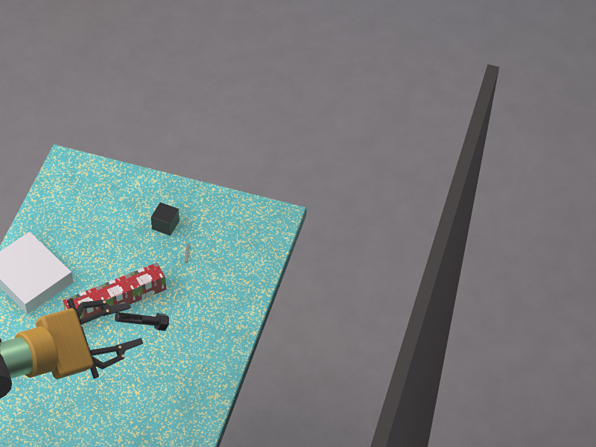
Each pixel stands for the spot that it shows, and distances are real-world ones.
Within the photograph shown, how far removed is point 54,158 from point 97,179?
4.12 inches

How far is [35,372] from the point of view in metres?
2.257

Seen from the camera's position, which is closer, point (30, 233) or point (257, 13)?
point (30, 233)

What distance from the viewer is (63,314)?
2308 mm

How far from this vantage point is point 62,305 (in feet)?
9.043

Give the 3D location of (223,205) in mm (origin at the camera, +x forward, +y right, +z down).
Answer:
(2906, -145, -34)

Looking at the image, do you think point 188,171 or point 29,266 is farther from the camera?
point 188,171

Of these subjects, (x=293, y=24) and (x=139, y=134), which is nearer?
(x=139, y=134)

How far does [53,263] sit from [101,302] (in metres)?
0.438

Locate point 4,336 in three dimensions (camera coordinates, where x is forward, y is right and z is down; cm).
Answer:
(271.2, -53.1, 20.4)

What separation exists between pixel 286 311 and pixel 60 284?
1.211 meters

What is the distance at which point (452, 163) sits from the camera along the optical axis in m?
4.213

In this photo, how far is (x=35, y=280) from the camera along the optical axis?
2.746 metres

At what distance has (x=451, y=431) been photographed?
3688 millimetres

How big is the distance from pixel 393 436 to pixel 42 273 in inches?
34.68

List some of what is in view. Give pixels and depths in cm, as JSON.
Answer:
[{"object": "box", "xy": [31, 273], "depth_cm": 275.6}]

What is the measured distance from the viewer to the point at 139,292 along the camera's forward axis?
2.746 metres

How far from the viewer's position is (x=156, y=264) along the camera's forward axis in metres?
2.764
